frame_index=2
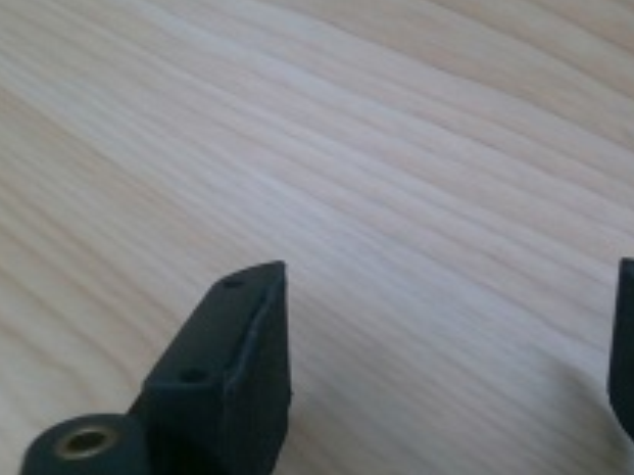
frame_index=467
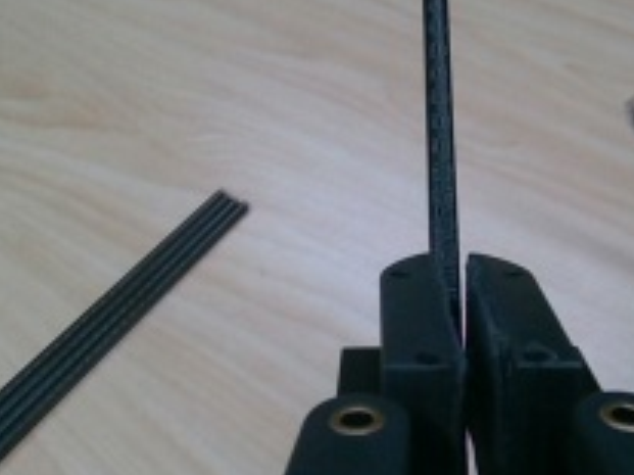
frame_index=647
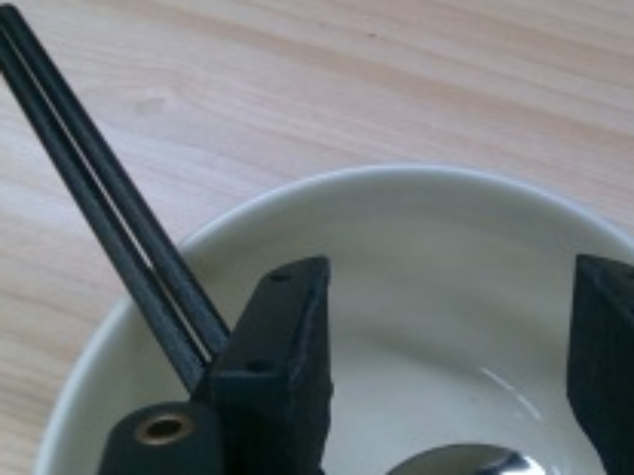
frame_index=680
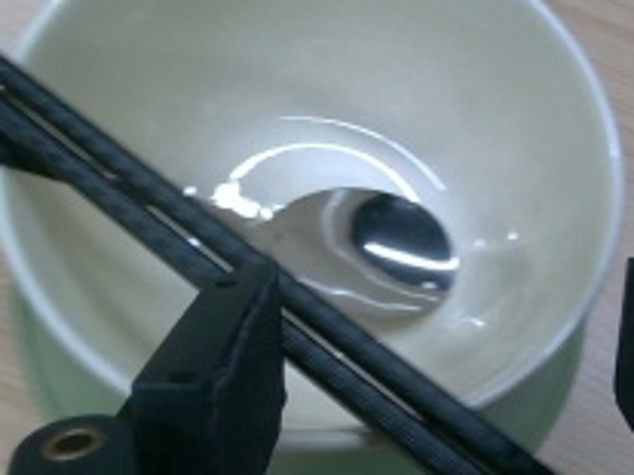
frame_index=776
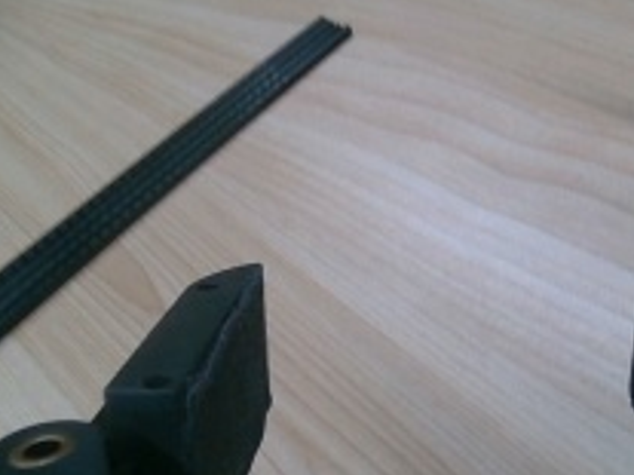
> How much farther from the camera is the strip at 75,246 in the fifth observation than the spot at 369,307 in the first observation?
12.8 centimetres
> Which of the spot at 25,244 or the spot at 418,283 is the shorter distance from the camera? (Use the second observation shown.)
the spot at 418,283
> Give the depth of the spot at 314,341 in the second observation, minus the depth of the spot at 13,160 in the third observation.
4.9 centimetres
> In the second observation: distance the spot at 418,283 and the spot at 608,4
32.5 centimetres
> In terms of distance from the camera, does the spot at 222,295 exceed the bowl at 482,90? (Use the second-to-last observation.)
no
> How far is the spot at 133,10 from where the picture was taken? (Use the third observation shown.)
23.8 centimetres
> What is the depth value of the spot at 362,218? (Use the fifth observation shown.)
22.2 centimetres
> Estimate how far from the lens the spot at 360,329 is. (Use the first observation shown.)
11.8 centimetres
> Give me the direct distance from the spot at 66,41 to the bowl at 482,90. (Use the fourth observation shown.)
9.5 centimetres
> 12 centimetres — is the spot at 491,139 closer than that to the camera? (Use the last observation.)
no
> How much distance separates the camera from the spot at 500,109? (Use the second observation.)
32.0 centimetres
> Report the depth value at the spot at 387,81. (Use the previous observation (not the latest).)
18.0 centimetres
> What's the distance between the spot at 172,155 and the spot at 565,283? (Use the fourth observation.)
10.1 centimetres
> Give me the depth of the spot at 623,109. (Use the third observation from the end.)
21.3 centimetres
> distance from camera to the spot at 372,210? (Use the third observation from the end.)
13.1 centimetres
